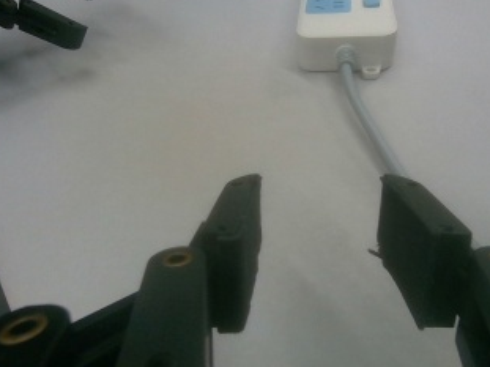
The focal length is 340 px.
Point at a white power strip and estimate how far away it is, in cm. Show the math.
Pixel: (345, 16)
Edges: (298, 33), (396, 33)
Size in the image = 396 − 298 = 98 px
Real size ≈ 6.6 cm
Distance = focal length × real size / size in the image = 340 × 6.6 / 98 = 22.9 cm
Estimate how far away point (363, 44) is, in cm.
23.5
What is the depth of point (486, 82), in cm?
23.5
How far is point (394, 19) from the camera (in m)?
0.242
